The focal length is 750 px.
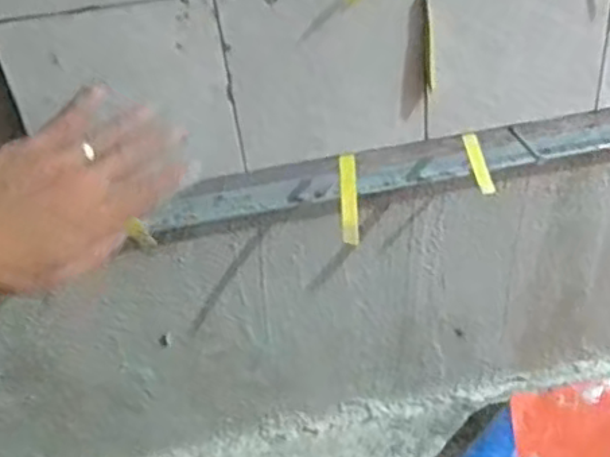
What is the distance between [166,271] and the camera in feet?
2.286

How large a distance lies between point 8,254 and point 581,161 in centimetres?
49.6

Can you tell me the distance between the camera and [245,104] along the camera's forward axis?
0.573 m

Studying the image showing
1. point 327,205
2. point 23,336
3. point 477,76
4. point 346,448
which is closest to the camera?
point 477,76

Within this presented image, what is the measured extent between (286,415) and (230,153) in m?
0.390

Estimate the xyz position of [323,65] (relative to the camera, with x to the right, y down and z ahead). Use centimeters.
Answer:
(1.4, -12.3, 56.1)

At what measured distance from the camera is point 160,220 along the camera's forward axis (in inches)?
25.34

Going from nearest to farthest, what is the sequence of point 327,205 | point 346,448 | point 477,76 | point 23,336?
point 477,76 → point 327,205 → point 23,336 → point 346,448

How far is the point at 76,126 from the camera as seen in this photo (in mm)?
481

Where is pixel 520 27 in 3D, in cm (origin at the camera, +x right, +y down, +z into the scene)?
(16.8, -15.6, 57.0)

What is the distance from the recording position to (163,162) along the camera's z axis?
50.5 cm

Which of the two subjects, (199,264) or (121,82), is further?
(199,264)

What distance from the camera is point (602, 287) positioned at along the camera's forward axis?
81.0 cm

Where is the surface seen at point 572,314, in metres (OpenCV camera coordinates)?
(0.300, 0.096, 0.828)

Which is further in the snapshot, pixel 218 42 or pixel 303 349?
pixel 303 349

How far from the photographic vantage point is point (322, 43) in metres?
0.548

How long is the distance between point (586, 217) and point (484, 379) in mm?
241

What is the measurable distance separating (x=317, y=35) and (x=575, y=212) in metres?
0.341

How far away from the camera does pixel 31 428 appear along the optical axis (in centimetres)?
82.1

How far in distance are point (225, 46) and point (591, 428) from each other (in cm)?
59.7

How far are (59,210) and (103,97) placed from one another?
0.088m

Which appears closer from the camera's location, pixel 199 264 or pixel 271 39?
pixel 271 39

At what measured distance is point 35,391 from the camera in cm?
78.4
